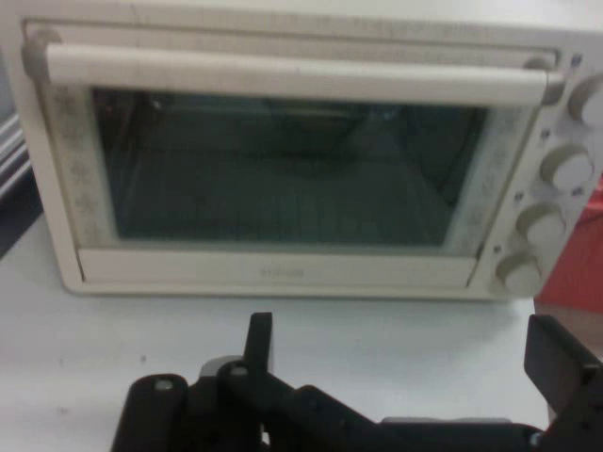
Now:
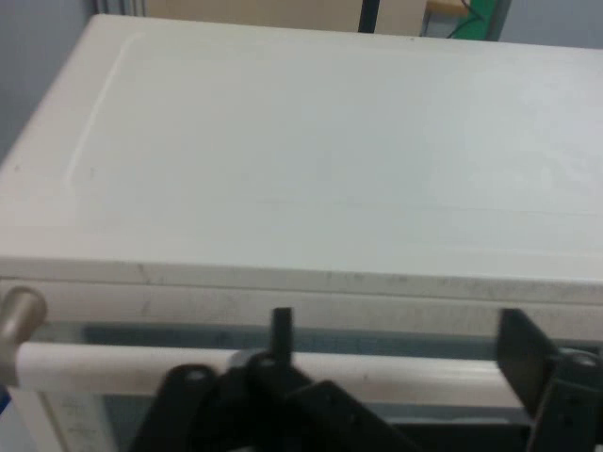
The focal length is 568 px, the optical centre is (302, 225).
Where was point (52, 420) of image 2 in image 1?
[62, 186]
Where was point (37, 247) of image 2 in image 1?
out of view
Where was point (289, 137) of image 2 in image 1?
out of view
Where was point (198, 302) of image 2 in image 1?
[176, 43]
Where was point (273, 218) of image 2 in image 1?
out of view
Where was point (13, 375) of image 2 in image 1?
[43, 65]
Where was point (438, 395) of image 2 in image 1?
[352, 86]
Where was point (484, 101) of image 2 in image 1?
out of view
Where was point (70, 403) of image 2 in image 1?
[77, 167]
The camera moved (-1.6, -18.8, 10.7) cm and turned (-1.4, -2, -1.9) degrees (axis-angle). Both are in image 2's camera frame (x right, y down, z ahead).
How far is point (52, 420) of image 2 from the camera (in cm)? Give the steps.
Same point in image 1: (62, 186)
Lens distortion: small
With the camera's turn undone = (62, 186) rotated by (1.4, 2, 1.9) degrees = (86, 165)
Disparity in y = 165 - 420 = -255 px
Pixels from centre = 165 - 225 = -60 px
Depth = (focal length × move down - pixels from centre × move ahead) / disparity = (568 × (-18.8) - (-60) × 10.7) / (-255) = (-10678.4 - (-642)) / (-255) = -10036.4 / (-255) = 39.4 cm
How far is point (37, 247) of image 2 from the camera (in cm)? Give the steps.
Same point in image 1: out of view, so can't triangulate
Depth ≈ 29.7 cm
